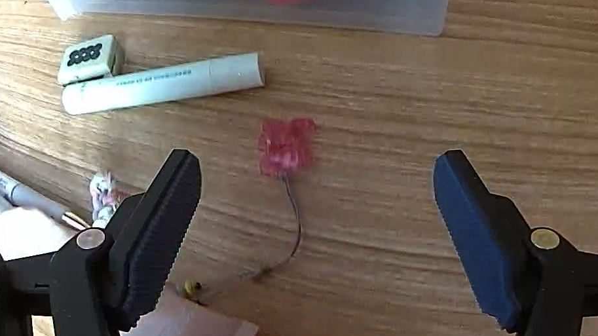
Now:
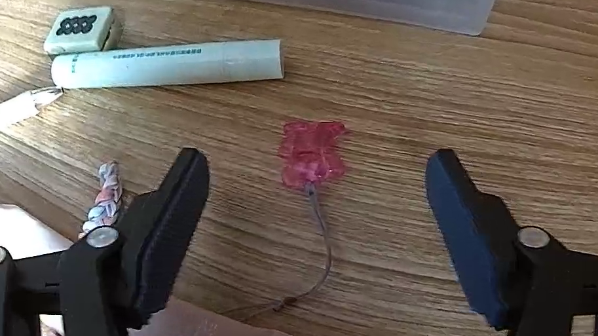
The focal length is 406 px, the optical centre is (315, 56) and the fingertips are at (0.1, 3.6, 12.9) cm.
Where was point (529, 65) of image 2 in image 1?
[490, 59]
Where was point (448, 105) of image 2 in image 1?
[411, 99]
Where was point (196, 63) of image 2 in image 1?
[188, 81]
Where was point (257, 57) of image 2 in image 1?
[240, 70]
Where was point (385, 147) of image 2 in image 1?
[352, 138]
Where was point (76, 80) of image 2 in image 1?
[85, 105]
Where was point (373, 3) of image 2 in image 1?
[344, 14]
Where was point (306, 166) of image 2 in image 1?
[281, 157]
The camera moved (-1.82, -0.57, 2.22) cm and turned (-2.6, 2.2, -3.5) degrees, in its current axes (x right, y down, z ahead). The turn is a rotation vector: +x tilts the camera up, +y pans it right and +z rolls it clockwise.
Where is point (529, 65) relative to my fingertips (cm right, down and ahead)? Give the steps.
Same point in image 1: (490, 59)
Lens distortion: too large to triangulate
Depth ≈ 15.6 cm
Right of the camera ≈ 9.1 cm
Down from the camera ≈ 0.4 cm
Offset = (right, down, depth) - fingertips = (9.1, 0.4, 15.6) - (0.1, 3.6, 12.9) = (9.0, -3.2, 2.7) cm
Is that point where the fingertips would close? no
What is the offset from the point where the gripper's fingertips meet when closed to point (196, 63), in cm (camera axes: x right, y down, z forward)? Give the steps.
Same point in image 1: (188, 81)
Lens distortion: small
With the camera's turn undone = (188, 81) rotated by (2.6, -2.2, 3.5) degrees = (170, 54)
Shift in x = 170 - 196 = -26 px
Pixels from centre = 170 - 315 = -145 px
Depth = (focal length · move right - pixels from centre · move ahead) / shift = (406 · (-1.82) - (-145) · 2.22) / (-26) = (-738.92 - (-321.9)) / (-26) = -417.02 / (-26) = 16.0 cm
Right of the camera ≈ -4.9 cm
Down from the camera ≈ 0.3 cm
Offset = (right, down, depth) - fingertips = (-4.9, 0.3, 16.0) - (0.1, 3.6, 12.9) = (-5.0, -3.3, 3.1) cm
Is that point where the fingertips would close? no
